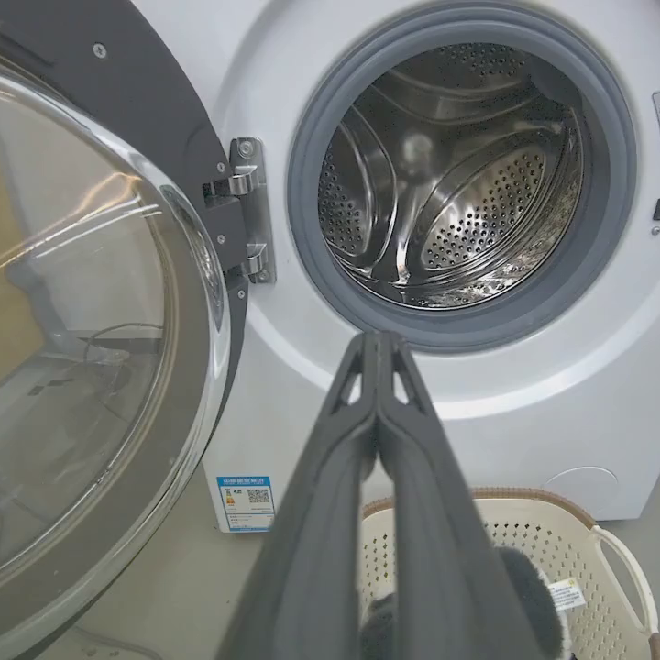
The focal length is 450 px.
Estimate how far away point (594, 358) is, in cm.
51.7
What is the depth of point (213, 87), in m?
0.367
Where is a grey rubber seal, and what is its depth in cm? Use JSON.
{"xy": [483, 326], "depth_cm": 51.1}
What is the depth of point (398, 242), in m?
0.843
